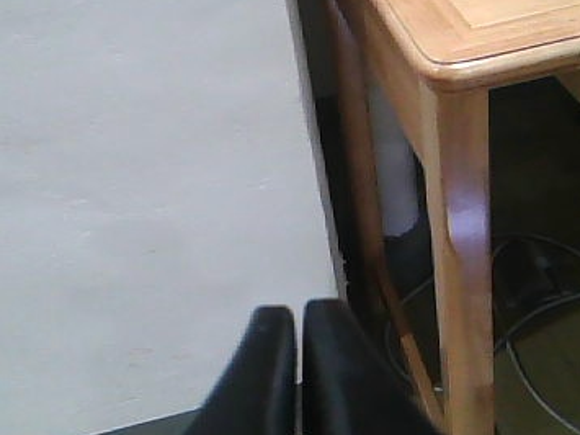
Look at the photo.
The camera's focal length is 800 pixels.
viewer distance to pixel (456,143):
58.4 cm
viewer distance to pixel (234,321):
104.2 cm
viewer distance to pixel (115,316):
99.9 cm
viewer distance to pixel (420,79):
55.2 cm
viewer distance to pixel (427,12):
58.4 cm
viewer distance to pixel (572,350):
128.0 cm
